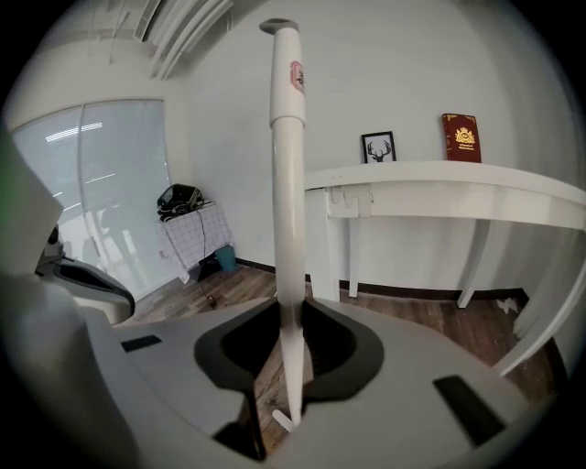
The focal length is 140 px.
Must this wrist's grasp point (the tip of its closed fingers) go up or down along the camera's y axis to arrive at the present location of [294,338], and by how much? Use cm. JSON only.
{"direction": "down", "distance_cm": 4.1}

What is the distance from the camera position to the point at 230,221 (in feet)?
4.41

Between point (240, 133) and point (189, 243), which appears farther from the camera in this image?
point (189, 243)

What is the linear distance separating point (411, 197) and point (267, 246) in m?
1.11

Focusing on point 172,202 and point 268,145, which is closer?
point 268,145

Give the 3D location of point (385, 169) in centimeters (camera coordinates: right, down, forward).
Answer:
(10.8, -7.4, 13.9)

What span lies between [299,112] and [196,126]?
1908 millimetres

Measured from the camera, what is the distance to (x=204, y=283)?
1.23 meters

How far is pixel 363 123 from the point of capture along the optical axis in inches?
21.07

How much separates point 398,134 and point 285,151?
29.29 inches

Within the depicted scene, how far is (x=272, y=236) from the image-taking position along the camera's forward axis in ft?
3.63

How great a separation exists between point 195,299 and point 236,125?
1507 millimetres

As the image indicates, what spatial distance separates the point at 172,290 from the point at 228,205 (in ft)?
3.65

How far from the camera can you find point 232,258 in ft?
4.73

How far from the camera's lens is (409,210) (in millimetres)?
160

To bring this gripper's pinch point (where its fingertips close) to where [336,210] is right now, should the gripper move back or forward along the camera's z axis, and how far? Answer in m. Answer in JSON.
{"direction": "forward", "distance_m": 0.112}

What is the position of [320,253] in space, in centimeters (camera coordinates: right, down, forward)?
(5.1, 4.2, 26.0)

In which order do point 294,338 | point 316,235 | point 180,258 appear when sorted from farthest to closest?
point 180,258 → point 316,235 → point 294,338

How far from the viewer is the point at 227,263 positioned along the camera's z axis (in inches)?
54.95

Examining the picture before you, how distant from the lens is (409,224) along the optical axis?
1.921ft

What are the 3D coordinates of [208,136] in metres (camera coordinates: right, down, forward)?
(-0.868, -0.952, 1.109)

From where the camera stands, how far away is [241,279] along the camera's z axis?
1.24 metres

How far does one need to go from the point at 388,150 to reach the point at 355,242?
19.46 inches

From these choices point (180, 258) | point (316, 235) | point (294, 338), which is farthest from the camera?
point (180, 258)

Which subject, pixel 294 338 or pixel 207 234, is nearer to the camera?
pixel 294 338

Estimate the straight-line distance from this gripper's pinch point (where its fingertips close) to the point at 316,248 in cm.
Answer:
16.3

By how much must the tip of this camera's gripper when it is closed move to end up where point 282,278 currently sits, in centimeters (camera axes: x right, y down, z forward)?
(-0.2, -1.9, -0.9)
